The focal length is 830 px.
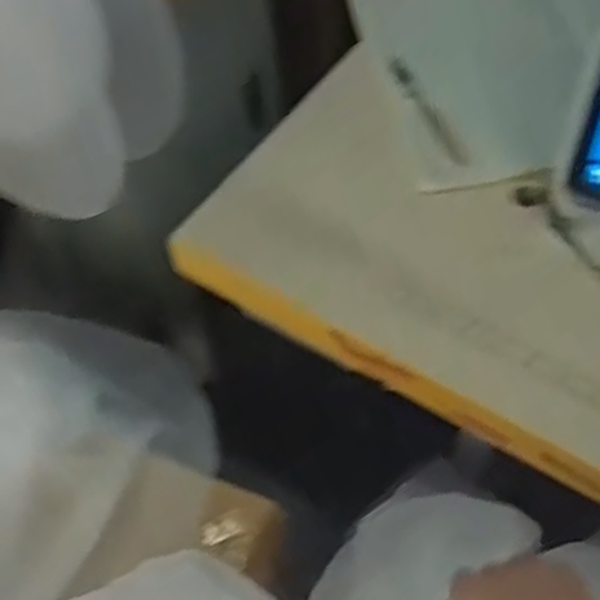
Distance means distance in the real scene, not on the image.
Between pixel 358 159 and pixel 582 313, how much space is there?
0.752 feet

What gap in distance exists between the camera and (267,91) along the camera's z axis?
3.600 feet

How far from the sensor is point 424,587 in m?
0.571

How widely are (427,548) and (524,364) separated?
159mm

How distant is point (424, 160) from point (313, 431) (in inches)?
19.45

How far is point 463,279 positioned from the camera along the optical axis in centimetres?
61.6

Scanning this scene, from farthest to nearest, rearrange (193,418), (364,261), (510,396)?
1. (193,418)
2. (364,261)
3. (510,396)

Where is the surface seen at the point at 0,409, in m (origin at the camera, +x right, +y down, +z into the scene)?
(-0.269, 0.101, 0.769)

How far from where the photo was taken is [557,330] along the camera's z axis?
57.3 cm

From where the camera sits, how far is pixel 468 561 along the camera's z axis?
0.555 m

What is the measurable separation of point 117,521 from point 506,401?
0.362 m

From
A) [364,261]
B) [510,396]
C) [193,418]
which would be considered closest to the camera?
[510,396]

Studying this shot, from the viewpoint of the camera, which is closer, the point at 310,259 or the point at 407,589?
the point at 407,589

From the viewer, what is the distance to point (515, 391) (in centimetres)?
57.2

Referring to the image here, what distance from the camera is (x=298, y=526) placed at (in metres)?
1.113

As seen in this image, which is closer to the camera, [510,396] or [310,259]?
[510,396]

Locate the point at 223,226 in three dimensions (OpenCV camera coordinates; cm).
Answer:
(-6.8, -6.2, 78.6)

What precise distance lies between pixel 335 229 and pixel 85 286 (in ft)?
2.050

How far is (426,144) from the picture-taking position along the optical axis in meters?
0.689

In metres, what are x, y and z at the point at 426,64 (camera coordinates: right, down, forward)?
(0.111, -0.200, 0.761)

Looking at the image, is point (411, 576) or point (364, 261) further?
point (364, 261)

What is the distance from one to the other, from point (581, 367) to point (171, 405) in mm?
448

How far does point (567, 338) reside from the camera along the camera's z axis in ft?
1.870
